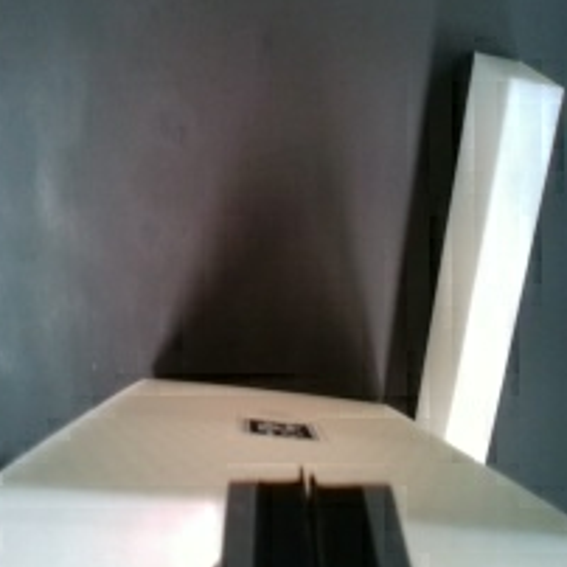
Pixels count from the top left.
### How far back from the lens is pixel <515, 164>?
I'd say 167 mm.

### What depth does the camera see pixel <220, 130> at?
It's about 189 mm away.

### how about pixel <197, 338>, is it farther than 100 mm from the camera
Yes.

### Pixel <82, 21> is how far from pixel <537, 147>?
I get 177 mm.

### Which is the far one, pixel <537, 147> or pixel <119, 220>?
Pixel <119, 220> is more distant.

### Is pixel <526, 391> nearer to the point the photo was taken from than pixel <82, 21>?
No.

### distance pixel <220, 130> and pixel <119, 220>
Just about 51 mm.

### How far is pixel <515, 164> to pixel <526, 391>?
92 mm

